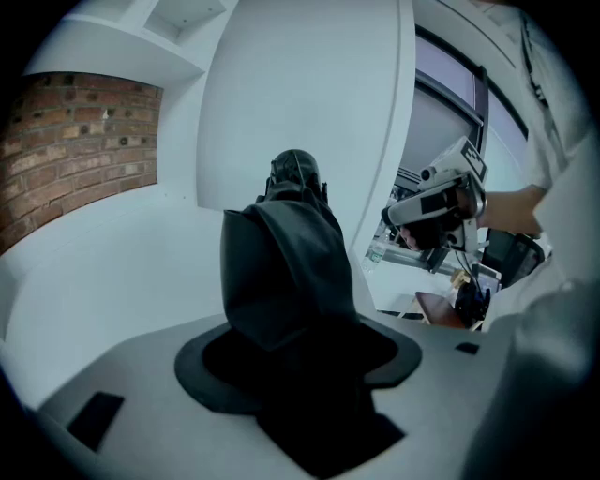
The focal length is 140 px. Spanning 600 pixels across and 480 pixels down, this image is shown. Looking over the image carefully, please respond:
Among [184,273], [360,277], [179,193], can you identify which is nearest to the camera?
[184,273]

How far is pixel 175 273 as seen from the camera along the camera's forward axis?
199mm

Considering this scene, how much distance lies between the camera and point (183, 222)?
349mm

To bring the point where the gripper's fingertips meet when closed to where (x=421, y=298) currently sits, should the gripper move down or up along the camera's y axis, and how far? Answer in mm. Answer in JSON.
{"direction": "down", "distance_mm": 306}

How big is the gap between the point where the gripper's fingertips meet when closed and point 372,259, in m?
0.894

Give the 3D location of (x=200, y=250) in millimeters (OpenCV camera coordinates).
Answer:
(-214, 24, 267)

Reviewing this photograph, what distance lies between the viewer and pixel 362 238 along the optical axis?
2.585 feet

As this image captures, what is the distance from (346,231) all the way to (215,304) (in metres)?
0.732

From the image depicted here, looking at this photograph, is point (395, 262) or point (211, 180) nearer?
point (211, 180)

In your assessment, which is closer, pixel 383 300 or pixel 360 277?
pixel 360 277

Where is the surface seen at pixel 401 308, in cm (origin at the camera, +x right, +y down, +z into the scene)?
(78.6, 53.7, 89.4)

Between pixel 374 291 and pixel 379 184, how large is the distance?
0.660 m

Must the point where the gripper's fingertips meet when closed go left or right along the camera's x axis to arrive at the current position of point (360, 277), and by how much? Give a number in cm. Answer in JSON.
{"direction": "right", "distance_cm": 14.2}

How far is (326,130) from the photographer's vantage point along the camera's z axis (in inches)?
22.99

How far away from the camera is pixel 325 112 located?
1.794 feet

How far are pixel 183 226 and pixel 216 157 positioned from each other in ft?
1.860

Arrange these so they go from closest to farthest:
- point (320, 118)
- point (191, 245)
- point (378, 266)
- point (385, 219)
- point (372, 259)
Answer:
point (385, 219)
point (191, 245)
point (320, 118)
point (372, 259)
point (378, 266)

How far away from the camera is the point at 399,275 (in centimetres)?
92.6

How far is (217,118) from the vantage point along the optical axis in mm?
576

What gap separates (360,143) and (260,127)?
1.669ft

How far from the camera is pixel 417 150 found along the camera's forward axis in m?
0.775

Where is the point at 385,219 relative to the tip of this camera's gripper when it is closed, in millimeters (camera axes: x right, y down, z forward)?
(99, -78, 50)

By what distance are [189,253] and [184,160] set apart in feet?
1.308

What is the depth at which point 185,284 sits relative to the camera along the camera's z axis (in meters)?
0.188

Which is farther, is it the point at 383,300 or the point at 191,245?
the point at 383,300

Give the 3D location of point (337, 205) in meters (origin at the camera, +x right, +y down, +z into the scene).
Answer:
(0.196, -0.180, 0.729)

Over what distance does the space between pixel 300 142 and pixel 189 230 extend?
0.612 meters
